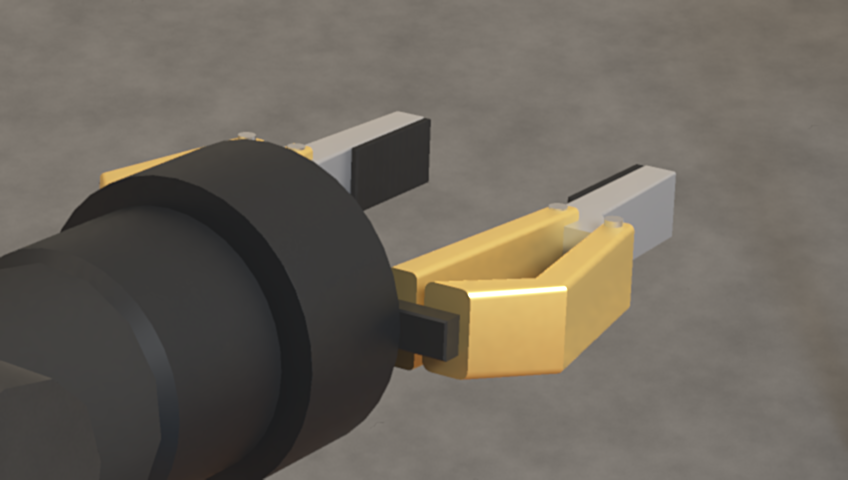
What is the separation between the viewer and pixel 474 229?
2.444 meters

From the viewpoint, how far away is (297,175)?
0.702 meters

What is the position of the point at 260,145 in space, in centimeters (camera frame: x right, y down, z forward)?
(-3.6, -2.1, 71.2)

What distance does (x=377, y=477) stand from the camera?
7.165ft

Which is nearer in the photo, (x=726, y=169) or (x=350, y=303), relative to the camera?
(x=350, y=303)

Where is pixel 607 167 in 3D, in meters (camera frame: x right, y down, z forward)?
(0.144, -0.057, 2.521)

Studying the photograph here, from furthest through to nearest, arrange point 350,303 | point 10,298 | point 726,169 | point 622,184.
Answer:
1. point 726,169
2. point 622,184
3. point 350,303
4. point 10,298

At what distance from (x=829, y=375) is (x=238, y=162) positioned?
1.629 m

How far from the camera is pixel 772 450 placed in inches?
87.29

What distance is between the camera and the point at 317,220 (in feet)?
2.276

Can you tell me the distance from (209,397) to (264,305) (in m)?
0.027

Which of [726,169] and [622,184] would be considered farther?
[726,169]

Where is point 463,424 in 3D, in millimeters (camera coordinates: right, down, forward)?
(27, 128, 2236)

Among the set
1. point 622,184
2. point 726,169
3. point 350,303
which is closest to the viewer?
point 350,303

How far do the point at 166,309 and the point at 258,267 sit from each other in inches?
1.28

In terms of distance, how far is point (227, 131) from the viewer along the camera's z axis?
2557 millimetres

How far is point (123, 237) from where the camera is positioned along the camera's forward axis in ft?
2.196

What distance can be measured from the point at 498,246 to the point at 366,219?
0.136 feet

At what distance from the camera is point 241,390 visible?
670 millimetres

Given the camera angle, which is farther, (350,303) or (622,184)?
(622,184)

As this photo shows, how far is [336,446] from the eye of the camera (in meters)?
2.212

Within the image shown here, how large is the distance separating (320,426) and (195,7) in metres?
2.049

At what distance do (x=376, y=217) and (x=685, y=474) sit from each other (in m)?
0.382
